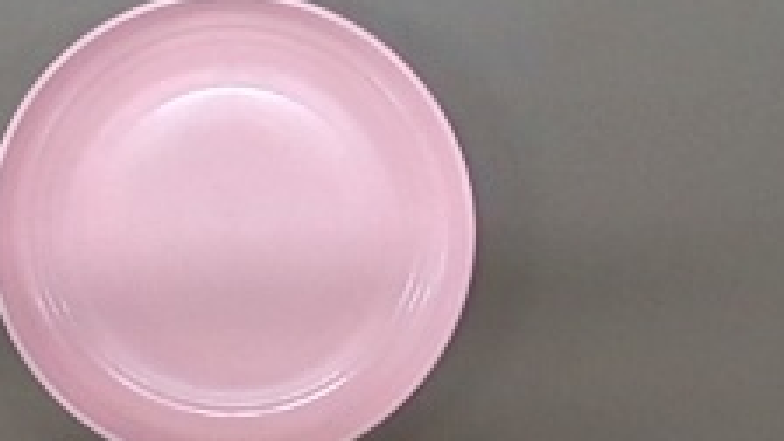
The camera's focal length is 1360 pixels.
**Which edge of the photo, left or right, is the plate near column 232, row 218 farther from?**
right

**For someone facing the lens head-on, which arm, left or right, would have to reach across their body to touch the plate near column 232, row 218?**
left

